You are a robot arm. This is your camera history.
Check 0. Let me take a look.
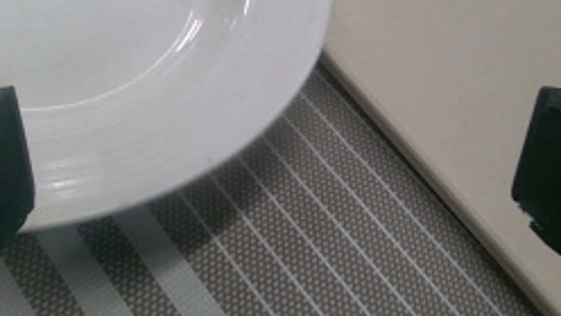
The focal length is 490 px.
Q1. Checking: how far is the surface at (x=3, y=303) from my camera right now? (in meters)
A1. about 0.14 meters

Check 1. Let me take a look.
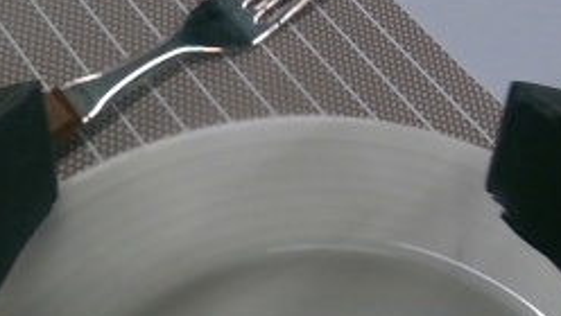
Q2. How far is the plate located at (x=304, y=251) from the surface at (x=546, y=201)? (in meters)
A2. about 0.05 meters

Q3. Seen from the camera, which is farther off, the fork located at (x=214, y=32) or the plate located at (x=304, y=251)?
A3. the fork

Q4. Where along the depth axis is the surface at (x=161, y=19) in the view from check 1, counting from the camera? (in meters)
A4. about 0.16 meters

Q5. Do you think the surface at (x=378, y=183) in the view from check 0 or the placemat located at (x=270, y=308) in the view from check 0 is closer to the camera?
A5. the placemat located at (x=270, y=308) in the view from check 0

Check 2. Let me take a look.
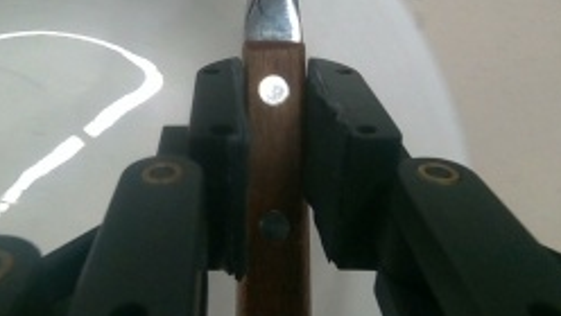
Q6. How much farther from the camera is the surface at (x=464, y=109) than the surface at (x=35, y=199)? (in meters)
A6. about 0.04 meters

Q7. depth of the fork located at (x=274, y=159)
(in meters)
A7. about 0.10 meters

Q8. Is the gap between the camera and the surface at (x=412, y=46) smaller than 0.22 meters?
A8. yes

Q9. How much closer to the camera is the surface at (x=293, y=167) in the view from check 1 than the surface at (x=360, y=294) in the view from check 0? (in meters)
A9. 0.05 meters

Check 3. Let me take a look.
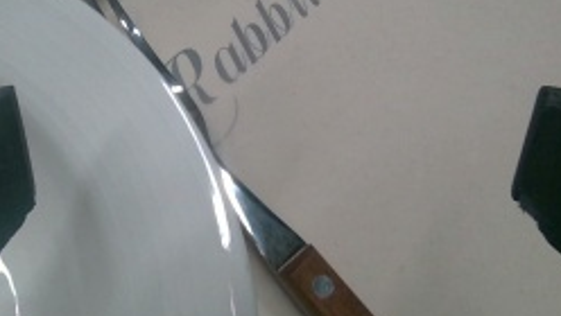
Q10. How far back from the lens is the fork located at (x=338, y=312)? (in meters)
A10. about 0.14 meters

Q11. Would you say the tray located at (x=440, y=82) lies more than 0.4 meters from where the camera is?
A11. no

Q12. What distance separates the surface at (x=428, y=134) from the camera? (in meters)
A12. about 0.18 meters

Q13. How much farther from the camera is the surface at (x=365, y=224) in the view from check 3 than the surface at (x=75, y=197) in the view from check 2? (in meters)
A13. 0.03 meters

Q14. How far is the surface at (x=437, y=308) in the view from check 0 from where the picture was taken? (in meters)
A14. about 0.17 meters

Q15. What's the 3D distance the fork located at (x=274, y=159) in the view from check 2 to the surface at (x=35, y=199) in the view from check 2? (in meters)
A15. about 0.07 meters

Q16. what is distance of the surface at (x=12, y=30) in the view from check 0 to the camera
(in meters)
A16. about 0.17 meters

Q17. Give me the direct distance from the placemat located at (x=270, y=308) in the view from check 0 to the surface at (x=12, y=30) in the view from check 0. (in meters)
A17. about 0.14 meters

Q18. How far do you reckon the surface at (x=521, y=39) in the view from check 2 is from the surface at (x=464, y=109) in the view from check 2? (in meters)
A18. about 0.04 meters

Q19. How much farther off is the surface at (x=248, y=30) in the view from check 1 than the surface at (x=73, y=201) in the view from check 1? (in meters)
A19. about 0.06 meters

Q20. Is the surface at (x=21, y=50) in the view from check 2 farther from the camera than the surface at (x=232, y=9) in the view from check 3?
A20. no

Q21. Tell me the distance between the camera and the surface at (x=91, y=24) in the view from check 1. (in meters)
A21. about 0.15 meters

